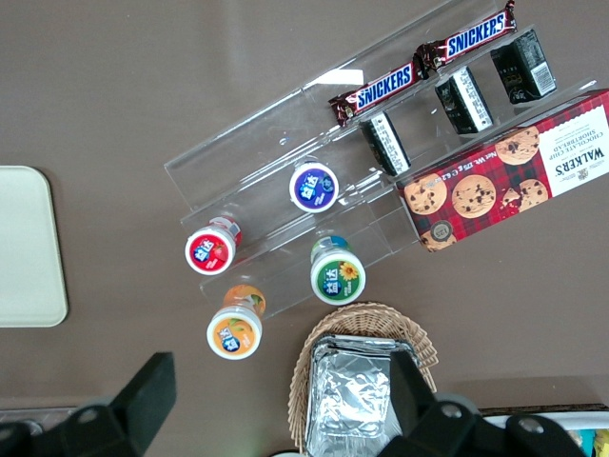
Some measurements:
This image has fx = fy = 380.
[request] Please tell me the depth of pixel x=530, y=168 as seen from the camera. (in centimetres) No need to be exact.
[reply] 38 centimetres
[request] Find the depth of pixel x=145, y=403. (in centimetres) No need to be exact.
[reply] 12 centimetres
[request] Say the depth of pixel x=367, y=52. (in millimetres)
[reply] 532 millimetres
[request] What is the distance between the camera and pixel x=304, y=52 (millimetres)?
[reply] 534 millimetres
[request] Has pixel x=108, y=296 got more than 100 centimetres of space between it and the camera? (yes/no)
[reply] no
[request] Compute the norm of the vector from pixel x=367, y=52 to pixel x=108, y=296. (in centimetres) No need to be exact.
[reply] 54 centimetres
